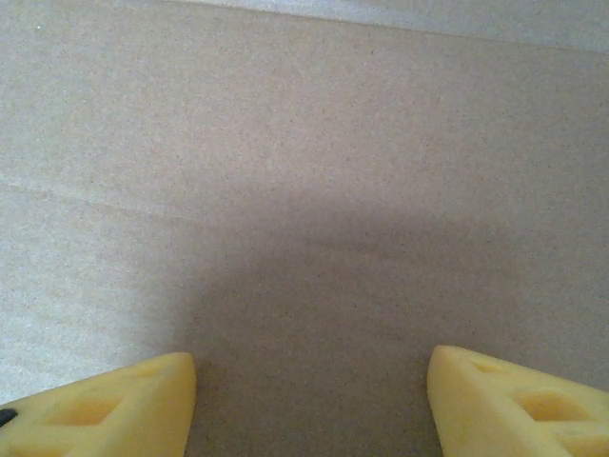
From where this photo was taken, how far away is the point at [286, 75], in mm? 113 mm
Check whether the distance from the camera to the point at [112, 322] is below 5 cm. no
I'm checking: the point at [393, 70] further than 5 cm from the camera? yes
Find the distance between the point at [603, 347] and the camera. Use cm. 9.1 cm
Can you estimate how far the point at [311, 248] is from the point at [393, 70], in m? 0.058 m
